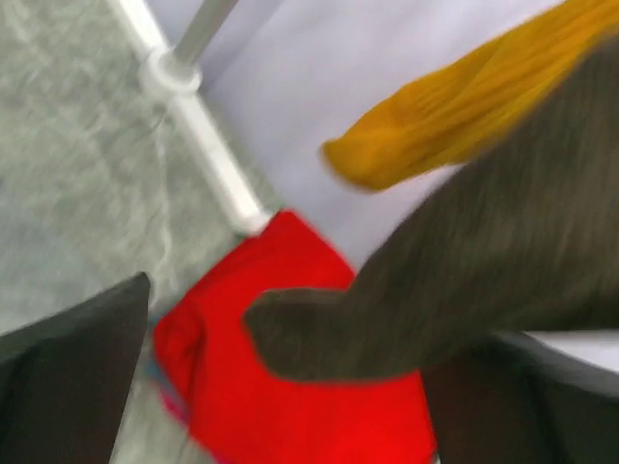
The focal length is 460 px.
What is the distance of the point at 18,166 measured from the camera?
0.338 m

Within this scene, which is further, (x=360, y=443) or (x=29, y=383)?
(x=360, y=443)

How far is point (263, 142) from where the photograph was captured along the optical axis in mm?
528

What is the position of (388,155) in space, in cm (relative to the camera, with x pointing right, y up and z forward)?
(2.1, 2.0, 12.4)

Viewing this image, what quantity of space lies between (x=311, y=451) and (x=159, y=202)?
247mm

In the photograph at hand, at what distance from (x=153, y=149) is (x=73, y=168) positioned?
3.19 inches

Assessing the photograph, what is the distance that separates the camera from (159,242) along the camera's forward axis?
39.4 cm

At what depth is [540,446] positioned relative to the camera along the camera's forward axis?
0.071 metres

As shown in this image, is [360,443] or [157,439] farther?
[360,443]

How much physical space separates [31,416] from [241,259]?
11.85 inches

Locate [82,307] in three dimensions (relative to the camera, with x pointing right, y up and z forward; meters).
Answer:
(-0.057, -0.019, 0.113)

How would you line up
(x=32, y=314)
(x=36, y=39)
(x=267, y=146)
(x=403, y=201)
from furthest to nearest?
(x=267, y=146), (x=403, y=201), (x=36, y=39), (x=32, y=314)

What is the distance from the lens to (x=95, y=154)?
0.386 m

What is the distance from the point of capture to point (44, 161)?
0.353m

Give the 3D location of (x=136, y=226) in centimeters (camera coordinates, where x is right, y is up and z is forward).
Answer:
(-14.6, 0.5, 38.5)

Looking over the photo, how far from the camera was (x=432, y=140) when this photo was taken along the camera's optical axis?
4.70 inches

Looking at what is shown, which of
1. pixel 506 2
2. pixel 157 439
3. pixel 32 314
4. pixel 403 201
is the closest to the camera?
pixel 32 314

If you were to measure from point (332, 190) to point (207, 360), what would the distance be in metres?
0.265

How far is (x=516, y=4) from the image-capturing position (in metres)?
0.363

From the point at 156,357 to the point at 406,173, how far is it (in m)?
0.255

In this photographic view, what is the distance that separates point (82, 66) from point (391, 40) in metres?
0.285

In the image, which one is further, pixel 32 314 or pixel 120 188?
pixel 120 188

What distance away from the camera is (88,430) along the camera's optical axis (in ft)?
0.349
